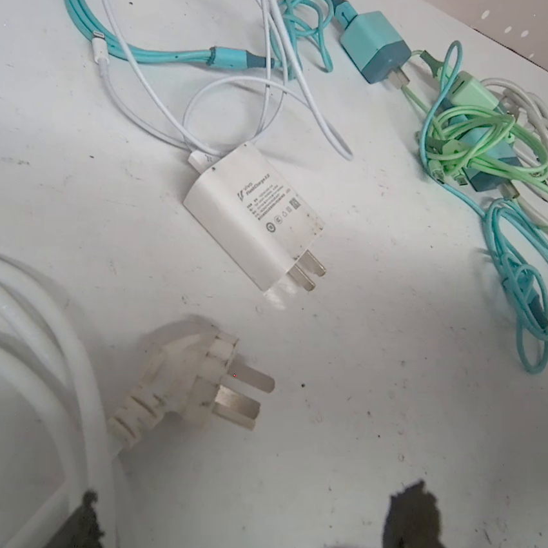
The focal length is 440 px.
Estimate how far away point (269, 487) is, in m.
0.18
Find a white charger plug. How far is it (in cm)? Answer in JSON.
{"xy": [244, 203], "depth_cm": 20.5}
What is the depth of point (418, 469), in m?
0.22
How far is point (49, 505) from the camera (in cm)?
14.3
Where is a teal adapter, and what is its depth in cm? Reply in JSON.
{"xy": [372, 42], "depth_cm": 34.2}
